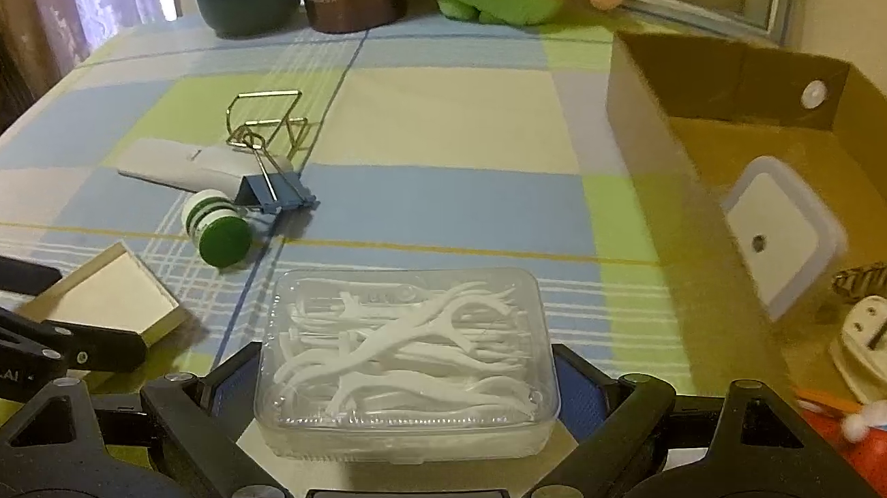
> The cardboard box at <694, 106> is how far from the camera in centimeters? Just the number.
31.5
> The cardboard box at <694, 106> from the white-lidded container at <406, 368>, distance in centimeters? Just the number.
30.7
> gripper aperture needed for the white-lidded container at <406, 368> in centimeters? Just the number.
7.2
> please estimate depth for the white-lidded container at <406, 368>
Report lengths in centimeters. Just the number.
12.1
